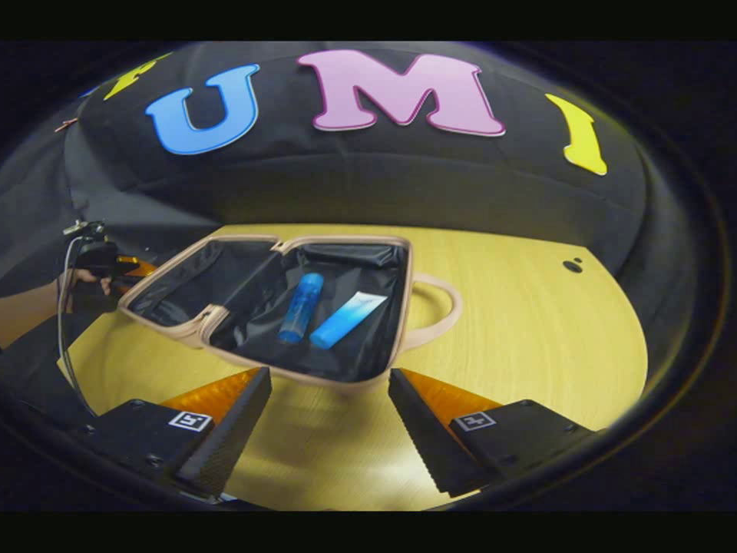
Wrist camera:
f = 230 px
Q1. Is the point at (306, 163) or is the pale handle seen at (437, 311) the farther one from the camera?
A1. point at (306, 163)

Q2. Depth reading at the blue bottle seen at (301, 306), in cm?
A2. 33.2

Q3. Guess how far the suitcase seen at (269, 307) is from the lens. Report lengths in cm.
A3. 34.8

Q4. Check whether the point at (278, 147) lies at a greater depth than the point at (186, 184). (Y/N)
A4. N

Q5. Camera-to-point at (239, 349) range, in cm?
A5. 27.6

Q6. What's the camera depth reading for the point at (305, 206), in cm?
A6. 55.4

